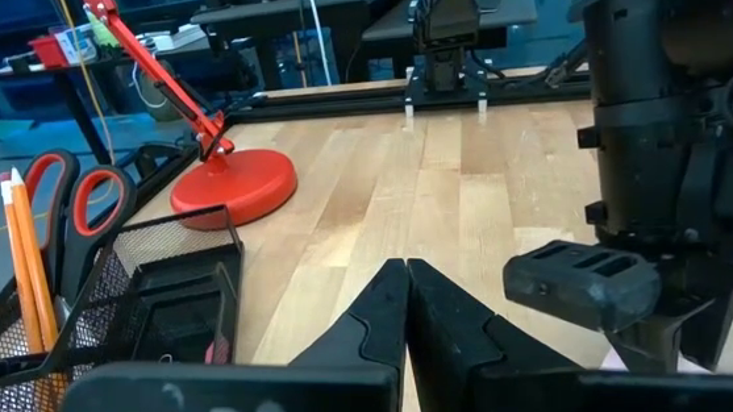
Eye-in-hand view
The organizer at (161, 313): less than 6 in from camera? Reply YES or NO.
NO

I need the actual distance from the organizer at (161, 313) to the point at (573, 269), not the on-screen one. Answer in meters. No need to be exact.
It comes to 0.26 m.

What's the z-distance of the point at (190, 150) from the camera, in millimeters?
615 mm from the camera.

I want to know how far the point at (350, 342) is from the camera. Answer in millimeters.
It's 63 mm away.

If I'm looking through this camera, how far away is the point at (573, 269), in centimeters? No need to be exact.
It's roughly 18 cm from the lens.

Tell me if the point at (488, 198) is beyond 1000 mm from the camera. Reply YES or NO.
NO

